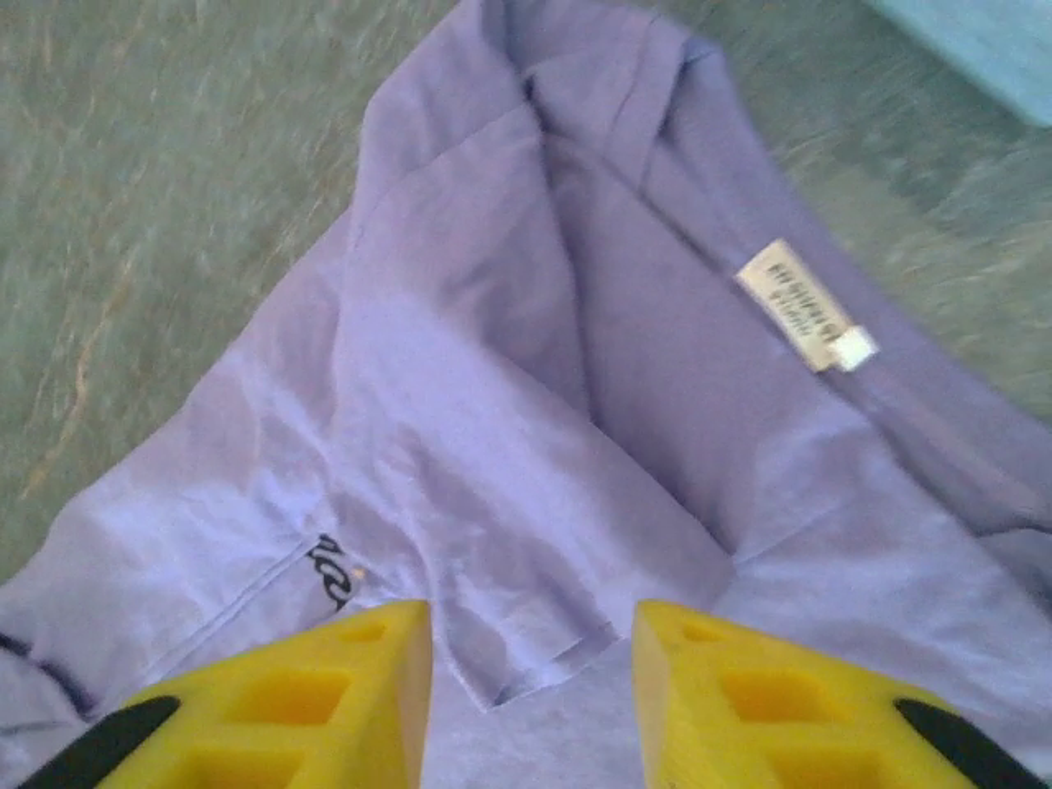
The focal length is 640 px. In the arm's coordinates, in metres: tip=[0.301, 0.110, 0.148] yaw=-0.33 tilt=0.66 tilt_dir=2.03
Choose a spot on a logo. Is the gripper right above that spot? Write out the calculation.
Logo: pixel (322, 554)
Spot straight below the gripper: (727, 495)
Gap right in the image ≈ -0.175 m
Gap up in the image ≈ -0.040 m
Image right, in the arm's axes = (cos(yaw), sin(yaw)) = (cos(-0.33), sin(-0.33)) = (0.946, -0.324)
Image up, in the arm's axes = (-sin(yaw), cos(yaw)) = (0.324, 0.946)
Move = gap right · image right + gap up · image up = -0.175 · (0.946, -0.324) + (-0.040) · (0.324, 0.946) = (-0.179, 0.019) m
Goal = tip + move = (0.301, 0.110) + (-0.179, 0.019) = (0.122, 0.129) m
Distance to move = √((-0.179)² + 0.019²) = 0.180 m
Lined up (within 0.02 m)? 0.180 ≥ 0.02, so no
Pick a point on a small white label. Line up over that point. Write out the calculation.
Small white label: pixel (776, 278)
Spot straight below the gripper: (727, 495)
Gap right in the image ≈ 0.016 m
Gap up in the image ≈ 0.069 m
Image right, in the arm's axes = (cos(yaw), sin(yaw)) = (cos(-0.33), sin(-0.33)) = (0.946, -0.324)
Image up, in the arm's axes = (-sin(yaw), cos(yaw)) = (0.324, 0.946)
Move = gap right · image right + gap up · image up = 0.016 · (0.946, -0.324) + 0.069 · (0.324, 0.946) = (0.037, 0.060) m
Goal = tip + move = (0.301, 0.110) + (0.037, 0.060) = (0.338, 0.170) m
Distance to move = √(0.037² + 0.060²) = 0.070 m
Lined up before the move (within 0.02 m)? 0.070 ≥ 0.02, so no
